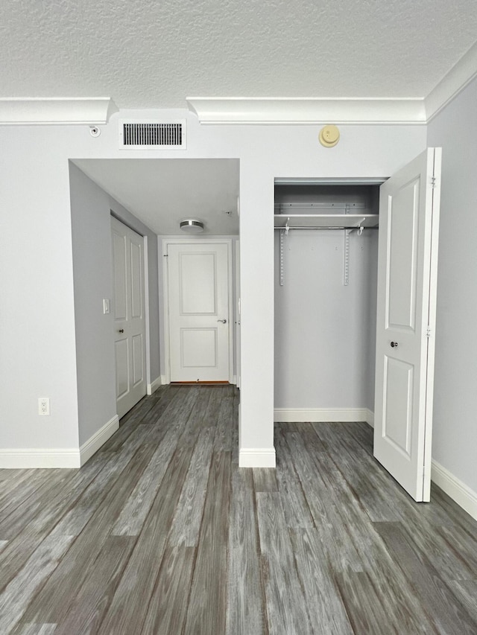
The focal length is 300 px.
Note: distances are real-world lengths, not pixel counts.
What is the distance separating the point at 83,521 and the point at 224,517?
0.72 metres

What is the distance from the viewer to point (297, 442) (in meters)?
2.37

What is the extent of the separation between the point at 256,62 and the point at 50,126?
54.2 inches

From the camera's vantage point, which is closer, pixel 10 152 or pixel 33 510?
pixel 33 510

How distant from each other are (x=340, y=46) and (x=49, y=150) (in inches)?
71.7

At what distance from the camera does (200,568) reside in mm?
1252

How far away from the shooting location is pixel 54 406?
205 centimetres

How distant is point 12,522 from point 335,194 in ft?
10.3

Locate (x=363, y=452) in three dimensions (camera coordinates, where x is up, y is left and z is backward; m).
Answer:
(-1.00, -0.92, -2.20)

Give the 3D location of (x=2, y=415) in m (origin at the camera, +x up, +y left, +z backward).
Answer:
(-0.67, 1.62, -2.05)

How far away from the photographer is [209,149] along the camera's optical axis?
194 centimetres

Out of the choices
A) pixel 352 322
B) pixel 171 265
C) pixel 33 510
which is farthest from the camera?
pixel 171 265

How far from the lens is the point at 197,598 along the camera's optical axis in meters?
1.12

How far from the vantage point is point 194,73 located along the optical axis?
5.36ft

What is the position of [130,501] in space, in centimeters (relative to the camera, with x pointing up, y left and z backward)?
(-104, 61, -169)

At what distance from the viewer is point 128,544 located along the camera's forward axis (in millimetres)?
1381

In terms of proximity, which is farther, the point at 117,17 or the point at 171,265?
the point at 171,265

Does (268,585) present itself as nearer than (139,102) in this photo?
Yes

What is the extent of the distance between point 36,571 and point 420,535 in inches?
67.6

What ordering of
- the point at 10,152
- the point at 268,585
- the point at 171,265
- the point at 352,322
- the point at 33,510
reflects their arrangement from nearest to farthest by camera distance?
the point at 268,585, the point at 33,510, the point at 10,152, the point at 352,322, the point at 171,265

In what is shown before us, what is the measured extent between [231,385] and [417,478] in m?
2.63

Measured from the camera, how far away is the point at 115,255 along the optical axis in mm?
2830

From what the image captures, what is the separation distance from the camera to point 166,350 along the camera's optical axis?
412cm
